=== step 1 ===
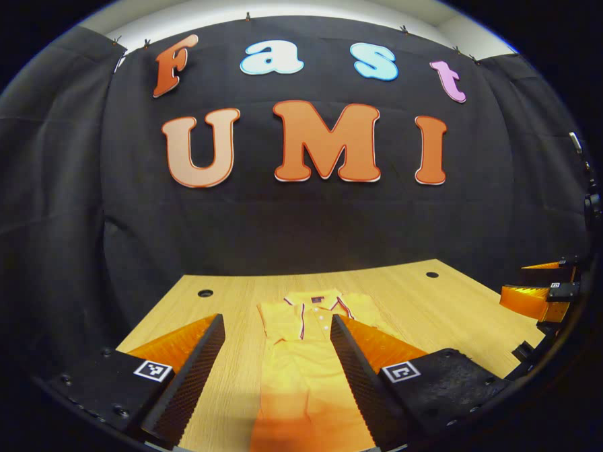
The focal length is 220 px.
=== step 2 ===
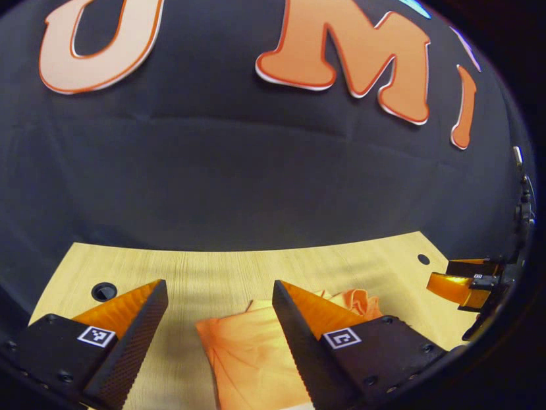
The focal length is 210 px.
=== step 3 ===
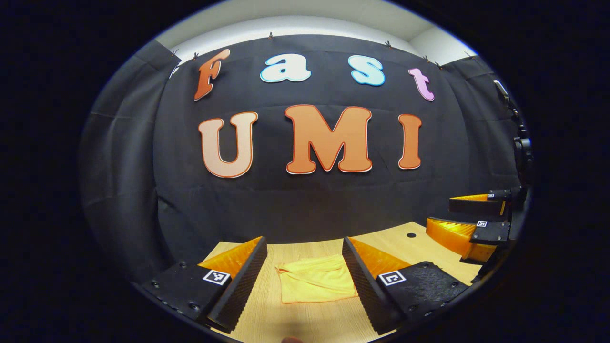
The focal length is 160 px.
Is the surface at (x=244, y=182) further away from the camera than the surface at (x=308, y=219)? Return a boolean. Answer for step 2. false
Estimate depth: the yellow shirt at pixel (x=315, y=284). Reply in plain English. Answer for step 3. I'd estimate 36.3 centimetres.
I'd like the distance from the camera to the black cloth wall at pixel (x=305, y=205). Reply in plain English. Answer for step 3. It's roughly 67.0 centimetres from the lens.
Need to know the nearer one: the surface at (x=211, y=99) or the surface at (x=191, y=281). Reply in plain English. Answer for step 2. The surface at (x=211, y=99) sits closer.
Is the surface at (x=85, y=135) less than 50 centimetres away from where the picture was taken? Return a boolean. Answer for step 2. true
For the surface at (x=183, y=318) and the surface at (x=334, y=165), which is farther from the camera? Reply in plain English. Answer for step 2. I'd go with the surface at (x=334, y=165).
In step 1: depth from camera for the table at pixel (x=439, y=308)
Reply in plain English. The depth is 48.7 centimetres.
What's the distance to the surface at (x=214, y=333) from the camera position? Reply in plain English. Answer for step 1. Around 11.5 centimetres.
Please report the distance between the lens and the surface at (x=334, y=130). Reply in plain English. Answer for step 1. Around 67.6 centimetres.
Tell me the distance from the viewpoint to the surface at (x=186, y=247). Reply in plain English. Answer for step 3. Roughly 54.0 centimetres.
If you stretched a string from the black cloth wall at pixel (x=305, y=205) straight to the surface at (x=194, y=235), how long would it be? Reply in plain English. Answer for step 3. It comes to 61.9 centimetres.
